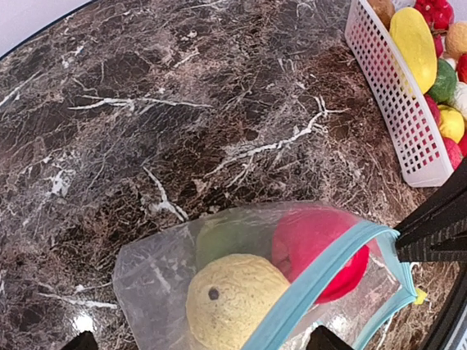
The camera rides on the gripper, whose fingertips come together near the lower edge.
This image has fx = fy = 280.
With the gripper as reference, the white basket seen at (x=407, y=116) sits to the right.
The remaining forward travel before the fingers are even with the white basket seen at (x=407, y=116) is 227 mm.
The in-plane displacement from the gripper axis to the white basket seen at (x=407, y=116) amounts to 255 mm right and 68 mm up.
